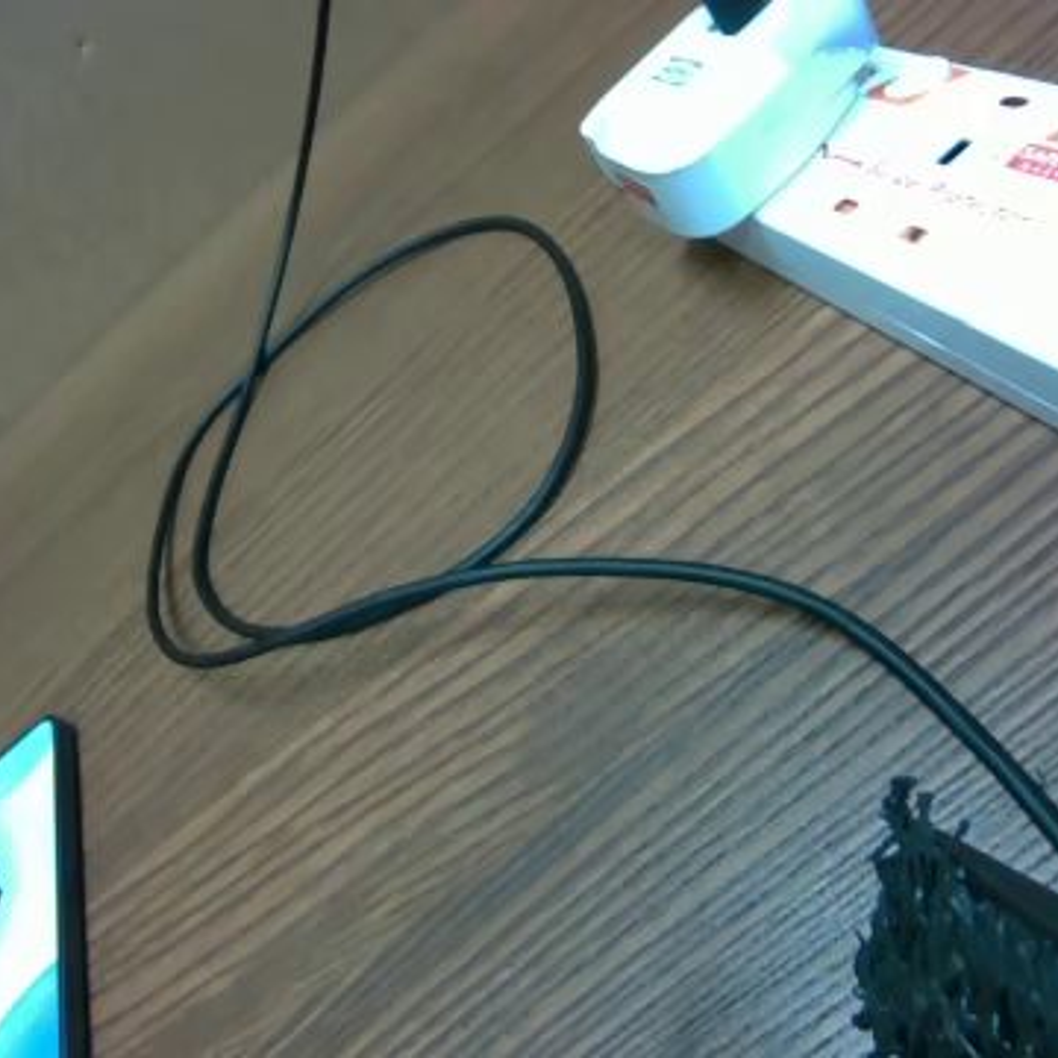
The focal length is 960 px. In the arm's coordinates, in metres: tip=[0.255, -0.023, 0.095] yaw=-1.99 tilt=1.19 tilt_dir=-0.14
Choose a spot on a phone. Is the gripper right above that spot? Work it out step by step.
Phone: pixel (19, 974)
Spot straight below the gripper: (778, 1052)
Gap right in the image ≈ -0.217 m
Gap up in the image ≈ 0.038 m
Image right, in the arm's axes = (cos(yaw), sin(yaw)) = (cos(-1.99), sin(-1.99)) = (-0.407, -0.913)
Image up, in the arm's axes = (-sin(yaw), cos(yaw)) = (0.913, -0.407)
Move = gap right × image right + gap up × image up = -0.217 × (-0.407, -0.913) + 0.038 × (0.913, -0.407) = (0.123, 0.183) m
Target = tip + move = (0.255, -0.023) + (0.123, 0.183) = (0.378, 0.160) m
Length of the move = √(0.123² + 0.183²) = 0.220 m
Lined up (within 0.02 m)? 0.220 ≥ 0.02, so no
